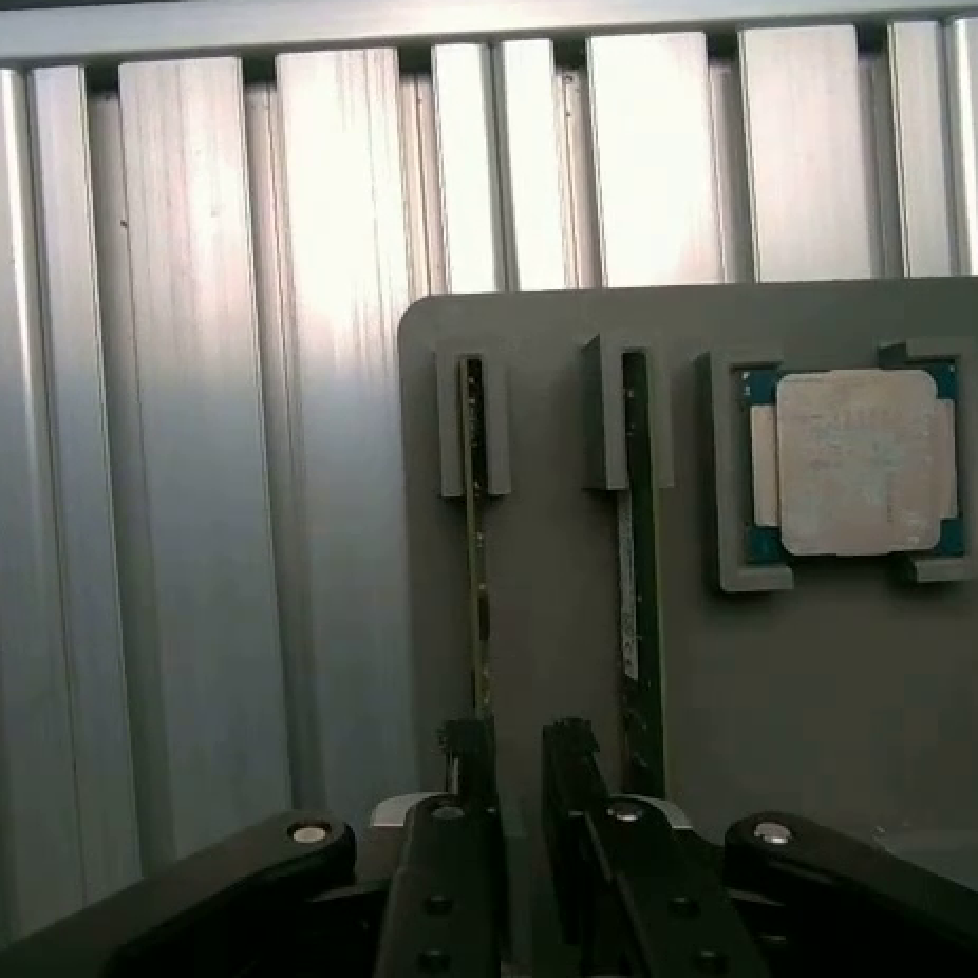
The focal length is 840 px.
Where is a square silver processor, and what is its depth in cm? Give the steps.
Pixel: (867, 434)
Edges: (863, 370), (863, 554)
Span in pixels = 554 - 370 = 184 px
True span ≈ 4.3 cm
Depth = focal length × true span / span in pixels = 840 × 4.3 / 184 = 19.6 cm
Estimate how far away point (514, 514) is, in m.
0.205
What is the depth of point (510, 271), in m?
0.213
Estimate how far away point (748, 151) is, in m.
0.213
